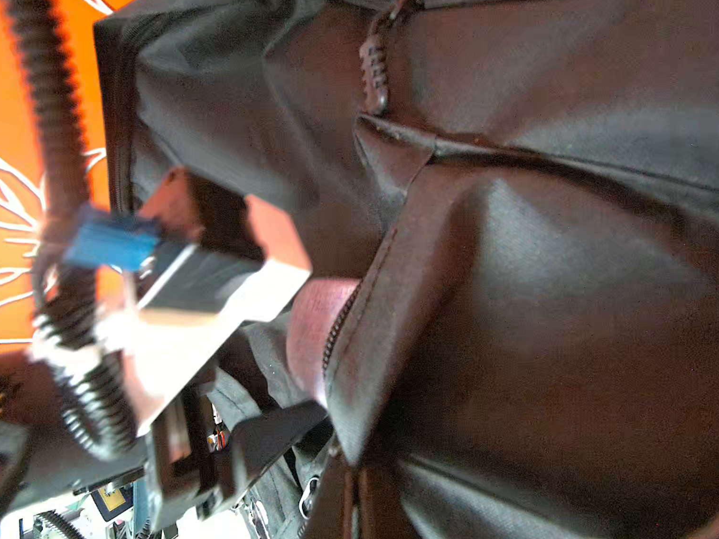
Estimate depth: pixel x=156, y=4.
Somewhere near 7.2 in.
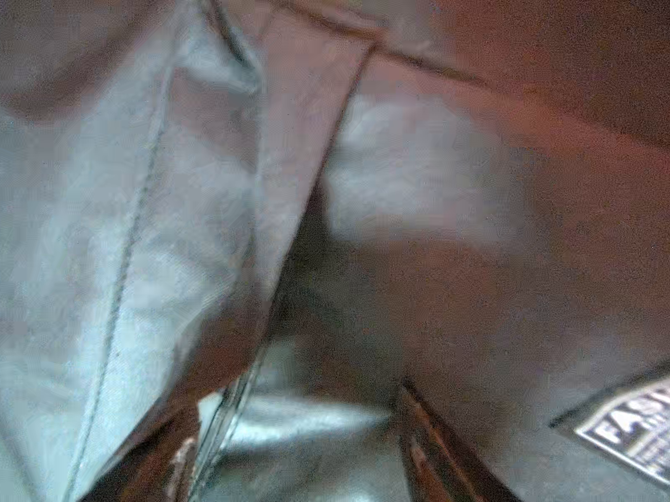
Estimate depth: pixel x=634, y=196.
Somewhere near 4.0 in.
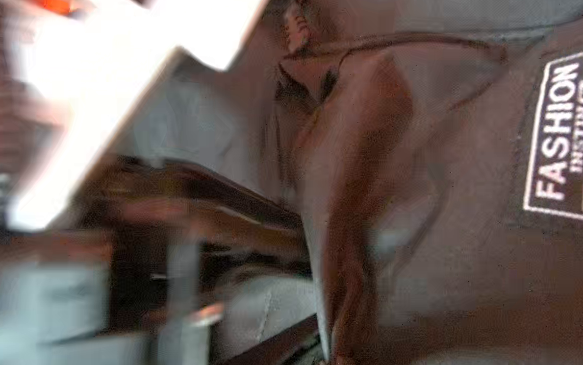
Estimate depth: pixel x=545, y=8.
Somewhere near 3.8 in.
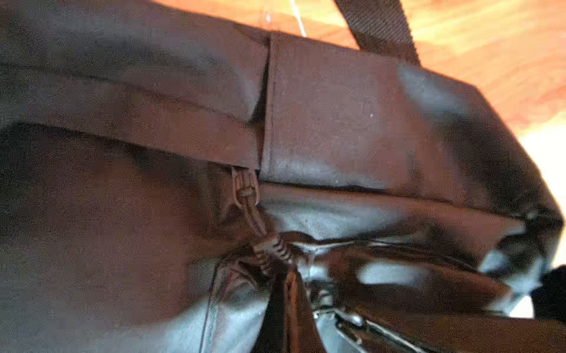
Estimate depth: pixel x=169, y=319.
Somewhere near 3.7 in.
